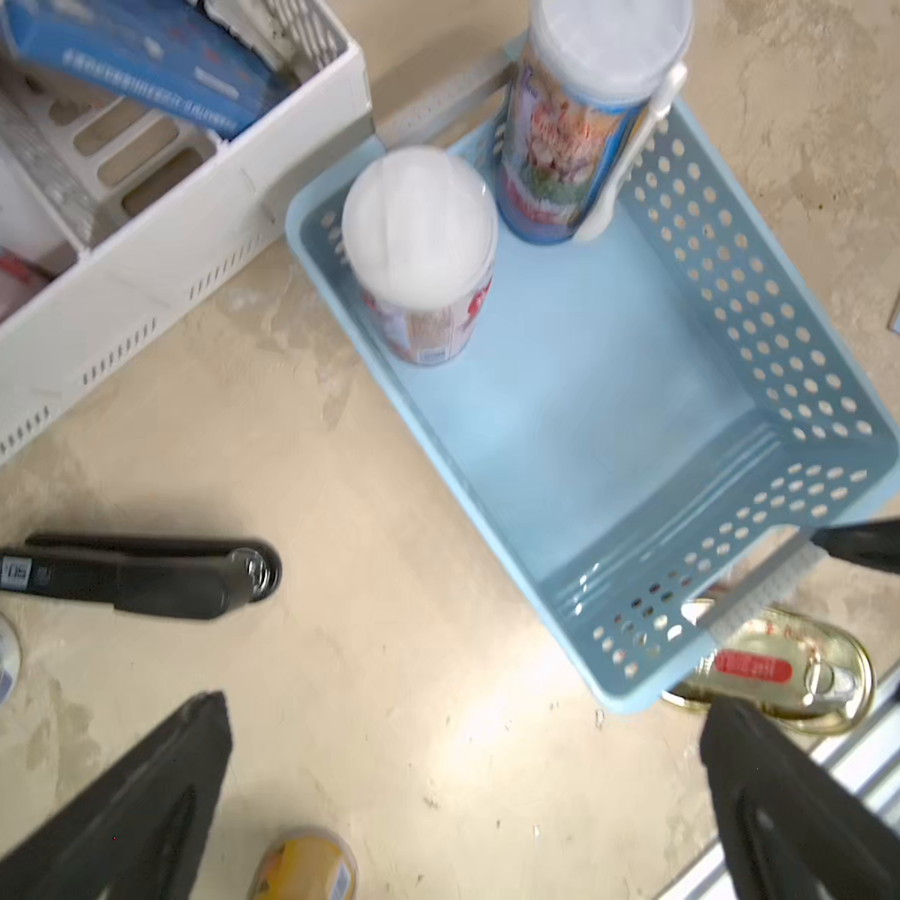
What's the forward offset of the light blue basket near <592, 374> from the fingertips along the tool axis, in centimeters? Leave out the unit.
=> 25.8
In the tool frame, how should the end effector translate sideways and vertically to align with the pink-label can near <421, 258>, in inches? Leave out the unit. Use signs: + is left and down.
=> (0.8, -2.2)
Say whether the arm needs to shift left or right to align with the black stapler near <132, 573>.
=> left
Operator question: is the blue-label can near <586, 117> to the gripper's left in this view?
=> No.
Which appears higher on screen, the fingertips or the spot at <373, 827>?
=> The fingertips.
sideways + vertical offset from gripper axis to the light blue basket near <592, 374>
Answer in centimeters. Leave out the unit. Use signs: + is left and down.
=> (-8.1, 3.0)
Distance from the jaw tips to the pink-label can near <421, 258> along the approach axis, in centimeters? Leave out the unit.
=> 15.1
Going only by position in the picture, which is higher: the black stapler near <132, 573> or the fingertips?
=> The black stapler near <132, 573>.
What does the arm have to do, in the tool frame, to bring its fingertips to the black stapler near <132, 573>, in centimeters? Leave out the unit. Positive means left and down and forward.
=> (17.9, 9.2, 14.4)
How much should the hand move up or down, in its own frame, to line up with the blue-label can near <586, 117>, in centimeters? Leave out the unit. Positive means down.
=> -10.5
